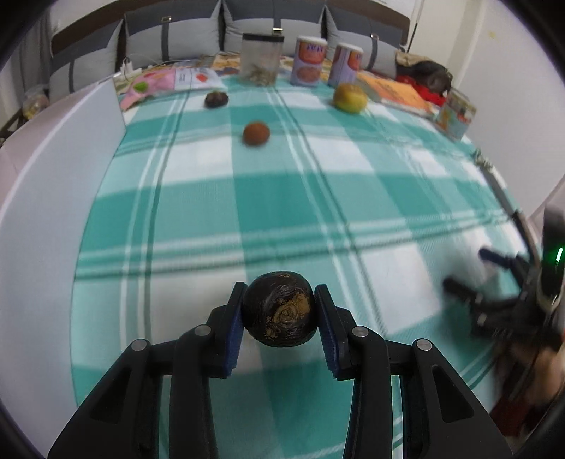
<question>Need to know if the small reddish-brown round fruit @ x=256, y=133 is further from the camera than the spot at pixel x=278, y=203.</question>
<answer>yep</answer>
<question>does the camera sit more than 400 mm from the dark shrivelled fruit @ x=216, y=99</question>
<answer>nope</answer>
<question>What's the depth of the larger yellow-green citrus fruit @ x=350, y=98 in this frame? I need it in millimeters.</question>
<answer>313 mm</answer>
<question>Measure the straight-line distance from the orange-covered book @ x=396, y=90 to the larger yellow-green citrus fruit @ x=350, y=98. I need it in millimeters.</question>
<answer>292 mm</answer>
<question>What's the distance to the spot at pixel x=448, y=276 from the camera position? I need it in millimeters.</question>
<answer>177 mm</answer>
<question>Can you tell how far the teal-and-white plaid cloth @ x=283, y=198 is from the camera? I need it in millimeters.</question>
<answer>205 mm</answer>
